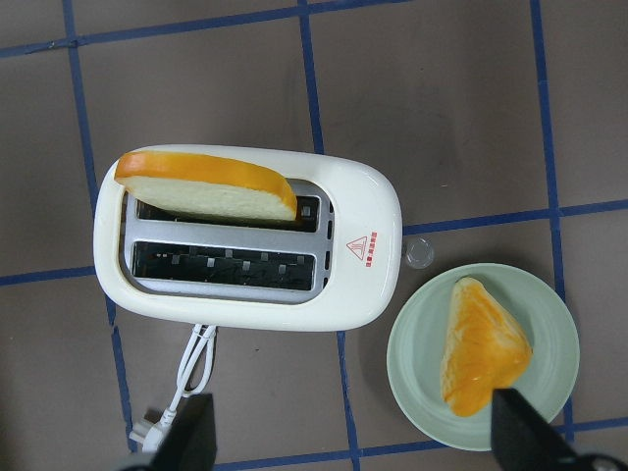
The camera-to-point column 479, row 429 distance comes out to 49 centimetres.
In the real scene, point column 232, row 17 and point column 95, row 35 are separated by 14 centimetres, point to point.
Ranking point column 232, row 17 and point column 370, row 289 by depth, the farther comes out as point column 232, row 17.
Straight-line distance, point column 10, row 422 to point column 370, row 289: 46 centimetres.
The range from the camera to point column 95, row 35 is 47 centimetres.
